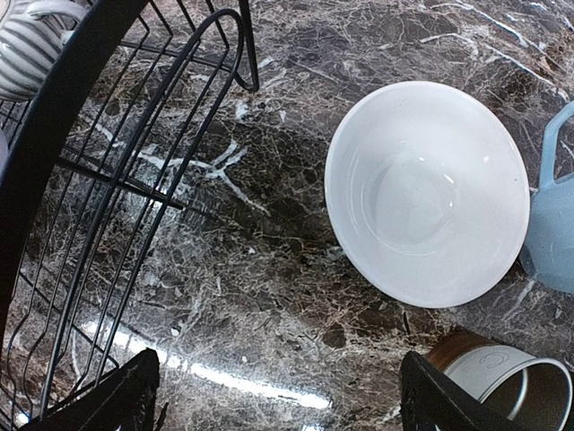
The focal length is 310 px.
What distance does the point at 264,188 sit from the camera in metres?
0.204

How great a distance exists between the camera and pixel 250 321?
19.4 cm

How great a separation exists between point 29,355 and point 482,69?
0.485 meters

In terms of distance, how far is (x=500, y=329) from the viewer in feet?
0.580

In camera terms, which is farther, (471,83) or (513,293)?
(471,83)

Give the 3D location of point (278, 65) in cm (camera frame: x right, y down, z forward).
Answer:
(0.0, -11.4, 21.4)

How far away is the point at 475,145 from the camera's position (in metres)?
0.144

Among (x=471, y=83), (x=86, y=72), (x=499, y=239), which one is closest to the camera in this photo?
(x=86, y=72)

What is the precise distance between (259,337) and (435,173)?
0.156 m

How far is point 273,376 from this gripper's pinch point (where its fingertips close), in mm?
110

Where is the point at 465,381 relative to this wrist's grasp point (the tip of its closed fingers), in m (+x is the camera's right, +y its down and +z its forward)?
(0.095, 0.032, 0.028)

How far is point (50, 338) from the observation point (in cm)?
20.6

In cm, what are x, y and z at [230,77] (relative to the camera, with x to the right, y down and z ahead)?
(-3.6, -10.1, 20.7)

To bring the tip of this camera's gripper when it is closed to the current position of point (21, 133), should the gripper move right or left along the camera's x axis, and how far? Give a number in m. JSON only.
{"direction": "left", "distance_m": 0.058}

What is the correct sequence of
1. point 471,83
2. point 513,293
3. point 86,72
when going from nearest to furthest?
point 86,72 → point 513,293 → point 471,83

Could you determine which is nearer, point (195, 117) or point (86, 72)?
point (86, 72)

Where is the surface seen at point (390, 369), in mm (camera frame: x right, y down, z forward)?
(76, 104, 182)

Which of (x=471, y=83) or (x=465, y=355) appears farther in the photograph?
(x=471, y=83)

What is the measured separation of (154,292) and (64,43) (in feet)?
0.760

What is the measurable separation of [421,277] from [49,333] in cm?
29.2

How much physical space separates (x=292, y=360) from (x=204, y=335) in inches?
2.43

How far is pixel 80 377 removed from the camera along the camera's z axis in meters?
0.200

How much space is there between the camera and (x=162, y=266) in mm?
204

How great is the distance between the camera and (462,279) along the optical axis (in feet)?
0.448

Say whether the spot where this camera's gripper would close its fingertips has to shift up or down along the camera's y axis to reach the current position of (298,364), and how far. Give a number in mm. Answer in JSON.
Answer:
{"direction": "down", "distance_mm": 46}

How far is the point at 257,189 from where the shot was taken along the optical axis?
8.03 inches

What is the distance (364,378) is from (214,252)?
133 millimetres
